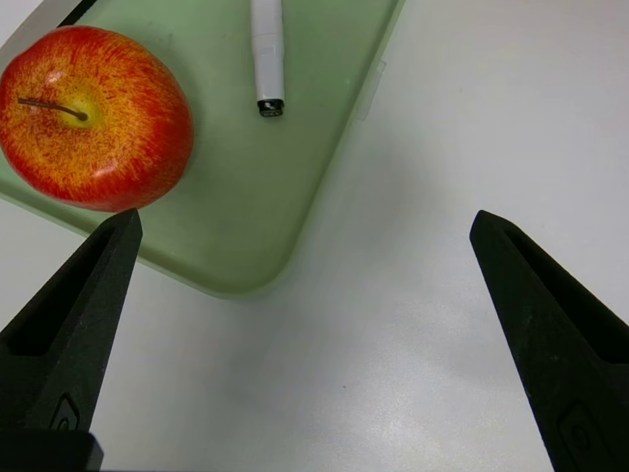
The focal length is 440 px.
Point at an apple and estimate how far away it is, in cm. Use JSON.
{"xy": [94, 126], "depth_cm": 17.2}
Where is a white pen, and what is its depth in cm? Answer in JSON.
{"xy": [267, 35], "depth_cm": 20.9}
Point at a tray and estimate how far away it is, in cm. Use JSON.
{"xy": [223, 226], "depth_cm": 22.9}
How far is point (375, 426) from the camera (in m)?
0.218
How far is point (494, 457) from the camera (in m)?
0.209
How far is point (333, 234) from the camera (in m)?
0.221
